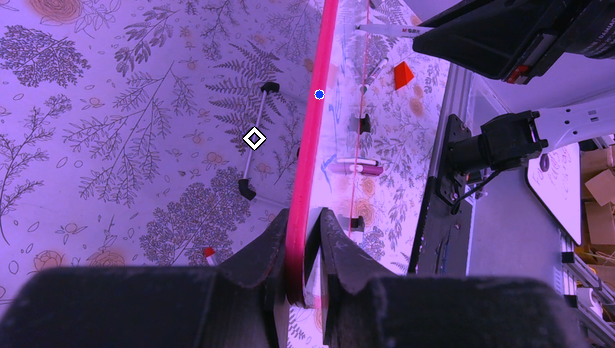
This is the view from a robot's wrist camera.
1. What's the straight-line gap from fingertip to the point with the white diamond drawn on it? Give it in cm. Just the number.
23.7
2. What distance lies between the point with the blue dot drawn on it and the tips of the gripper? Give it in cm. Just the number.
6.0
